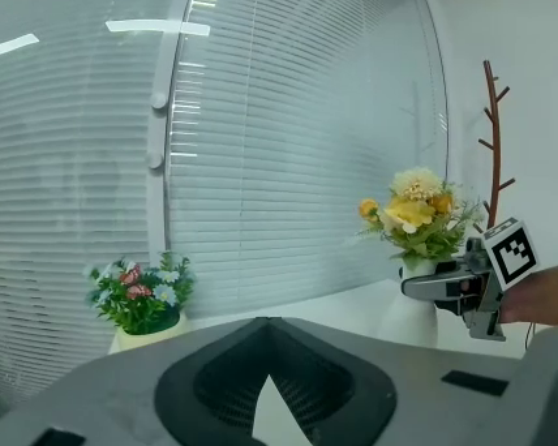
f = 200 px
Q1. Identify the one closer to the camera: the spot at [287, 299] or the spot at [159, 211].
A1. the spot at [159, 211]

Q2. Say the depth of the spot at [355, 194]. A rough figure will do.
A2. roughly 514 mm

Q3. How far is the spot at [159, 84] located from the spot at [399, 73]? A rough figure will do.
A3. roughly 752 mm

